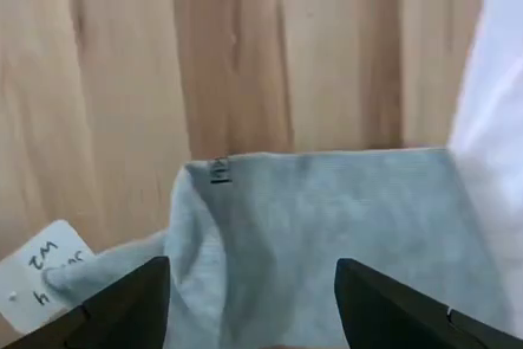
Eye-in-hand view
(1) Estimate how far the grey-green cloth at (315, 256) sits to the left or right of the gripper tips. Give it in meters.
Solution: Estimate: 0.027 meters to the right.
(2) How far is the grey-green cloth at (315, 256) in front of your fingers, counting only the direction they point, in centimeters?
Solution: Around 4.2 centimeters forward.
